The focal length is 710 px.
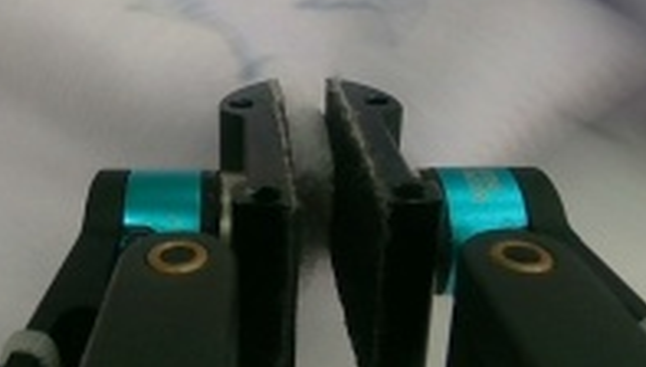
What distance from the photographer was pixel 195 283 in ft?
0.223

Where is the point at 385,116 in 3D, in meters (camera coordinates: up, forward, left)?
(0.009, 0.098, -0.008)

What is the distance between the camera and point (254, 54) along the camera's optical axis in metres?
0.136

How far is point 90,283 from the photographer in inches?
2.87

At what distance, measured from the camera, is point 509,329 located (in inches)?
2.62

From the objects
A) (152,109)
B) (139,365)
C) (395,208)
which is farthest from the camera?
(152,109)

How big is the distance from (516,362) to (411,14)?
10.0 centimetres

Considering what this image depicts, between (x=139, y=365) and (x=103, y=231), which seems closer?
(x=139, y=365)

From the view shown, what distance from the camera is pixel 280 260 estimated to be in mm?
82

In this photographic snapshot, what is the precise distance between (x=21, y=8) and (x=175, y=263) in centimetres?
8.7

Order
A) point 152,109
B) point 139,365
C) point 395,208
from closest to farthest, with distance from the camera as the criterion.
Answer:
point 139,365, point 395,208, point 152,109

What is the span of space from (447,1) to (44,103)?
0.086m

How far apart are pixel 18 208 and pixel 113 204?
0.134ft

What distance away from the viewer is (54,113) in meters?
0.126

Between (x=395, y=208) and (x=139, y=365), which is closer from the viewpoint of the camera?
(x=139, y=365)

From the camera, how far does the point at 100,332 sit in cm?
6.1

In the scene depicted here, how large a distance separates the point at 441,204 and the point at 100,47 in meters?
0.078

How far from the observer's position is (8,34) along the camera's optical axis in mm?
131

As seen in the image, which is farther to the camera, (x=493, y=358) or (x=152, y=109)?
(x=152, y=109)

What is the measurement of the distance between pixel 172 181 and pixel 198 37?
5.6 cm

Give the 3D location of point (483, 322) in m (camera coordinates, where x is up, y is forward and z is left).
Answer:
(-0.013, 0.071, -0.015)

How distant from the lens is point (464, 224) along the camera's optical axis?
0.277ft

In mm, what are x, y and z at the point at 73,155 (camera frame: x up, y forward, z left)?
(5, 122, 44)
